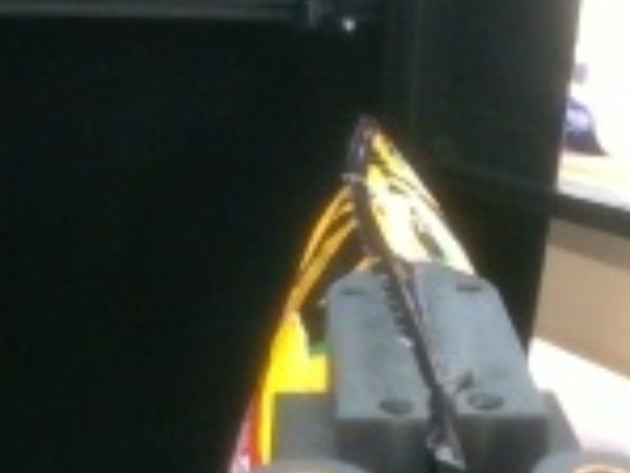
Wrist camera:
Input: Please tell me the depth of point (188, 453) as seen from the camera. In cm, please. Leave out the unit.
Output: 148
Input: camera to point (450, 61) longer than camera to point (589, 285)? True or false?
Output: false
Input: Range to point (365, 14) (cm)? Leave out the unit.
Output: 140
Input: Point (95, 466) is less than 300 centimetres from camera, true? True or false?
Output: true
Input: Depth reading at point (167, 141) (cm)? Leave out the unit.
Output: 132
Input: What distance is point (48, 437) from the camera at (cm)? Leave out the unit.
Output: 133
